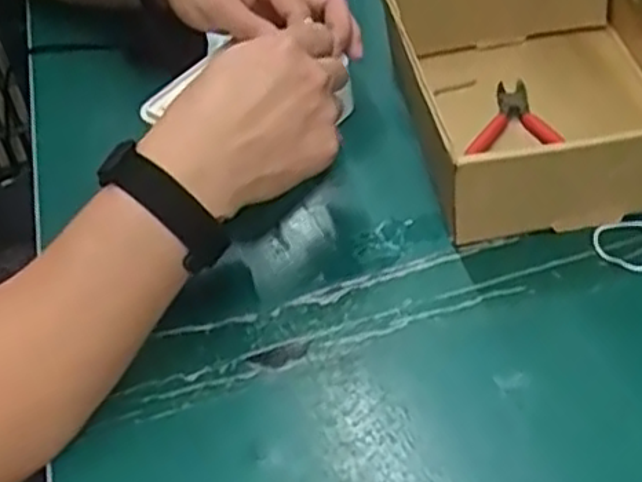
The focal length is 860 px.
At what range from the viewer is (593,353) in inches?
17.91

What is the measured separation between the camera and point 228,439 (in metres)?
0.448

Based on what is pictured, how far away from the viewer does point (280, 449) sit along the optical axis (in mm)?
441

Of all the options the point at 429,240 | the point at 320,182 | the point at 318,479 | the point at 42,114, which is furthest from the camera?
the point at 42,114

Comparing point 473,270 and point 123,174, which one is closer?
point 123,174

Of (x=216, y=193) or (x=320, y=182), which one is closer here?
(x=216, y=193)

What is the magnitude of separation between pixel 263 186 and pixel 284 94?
5.1 cm

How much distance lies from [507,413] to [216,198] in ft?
0.611

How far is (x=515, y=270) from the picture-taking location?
50.0 centimetres

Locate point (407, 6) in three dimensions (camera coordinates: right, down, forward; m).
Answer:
(0.062, -0.169, 0.615)

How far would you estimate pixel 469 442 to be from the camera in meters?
0.434

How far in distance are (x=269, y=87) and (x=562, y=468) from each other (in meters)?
0.244

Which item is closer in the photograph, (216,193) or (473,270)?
(216,193)

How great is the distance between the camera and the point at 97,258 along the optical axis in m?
0.419

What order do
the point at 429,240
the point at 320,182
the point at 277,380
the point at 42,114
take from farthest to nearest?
the point at 42,114 → the point at 320,182 → the point at 429,240 → the point at 277,380

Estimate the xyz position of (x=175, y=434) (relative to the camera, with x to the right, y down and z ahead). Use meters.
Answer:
(-0.075, 0.100, 0.454)

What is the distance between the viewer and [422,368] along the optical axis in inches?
18.29

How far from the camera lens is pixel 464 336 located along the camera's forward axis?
474 mm

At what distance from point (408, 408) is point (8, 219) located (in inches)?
16.06

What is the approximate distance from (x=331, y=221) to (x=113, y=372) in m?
0.184

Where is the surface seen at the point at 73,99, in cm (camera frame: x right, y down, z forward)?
(-21.3, -12.2, 74.6)

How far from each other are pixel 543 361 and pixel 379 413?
0.303 ft

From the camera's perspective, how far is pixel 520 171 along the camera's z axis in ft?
1.577
